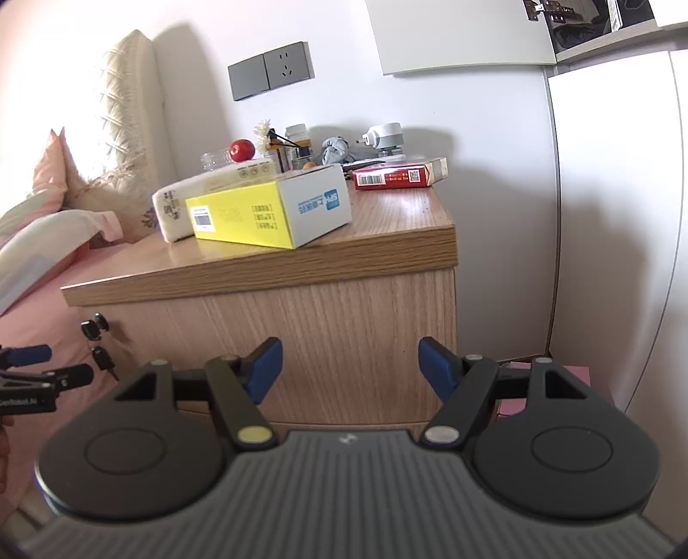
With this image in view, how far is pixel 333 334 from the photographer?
219 mm

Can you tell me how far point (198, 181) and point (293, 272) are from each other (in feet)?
0.583

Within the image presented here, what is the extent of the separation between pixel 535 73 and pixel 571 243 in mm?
354

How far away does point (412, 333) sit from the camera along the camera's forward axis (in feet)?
0.687

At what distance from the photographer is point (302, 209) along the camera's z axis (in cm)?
17.9

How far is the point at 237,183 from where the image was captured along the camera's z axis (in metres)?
0.305

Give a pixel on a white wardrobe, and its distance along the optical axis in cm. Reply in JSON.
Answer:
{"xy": [615, 215], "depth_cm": 36.0}

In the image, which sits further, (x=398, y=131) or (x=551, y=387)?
(x=398, y=131)

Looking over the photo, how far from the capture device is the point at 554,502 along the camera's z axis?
3.4 centimetres

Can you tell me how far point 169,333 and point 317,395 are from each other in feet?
0.469

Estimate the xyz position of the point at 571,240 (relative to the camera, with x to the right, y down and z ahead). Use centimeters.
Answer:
(45.3, -5.5, 53.6)

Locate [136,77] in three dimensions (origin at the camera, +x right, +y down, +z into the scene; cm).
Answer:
(-47.5, -42.5, 50.1)

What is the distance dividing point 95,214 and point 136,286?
1.253ft

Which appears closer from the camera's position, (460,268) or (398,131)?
(398,131)

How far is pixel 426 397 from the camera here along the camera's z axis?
0.232 meters

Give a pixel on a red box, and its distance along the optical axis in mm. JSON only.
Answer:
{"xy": [398, 174], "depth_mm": 293}

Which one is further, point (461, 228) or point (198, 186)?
point (461, 228)

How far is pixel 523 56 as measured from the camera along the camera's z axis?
1.440ft

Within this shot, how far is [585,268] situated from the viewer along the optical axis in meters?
0.484

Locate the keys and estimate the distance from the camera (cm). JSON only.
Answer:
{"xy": [96, 327], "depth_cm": 25.8}
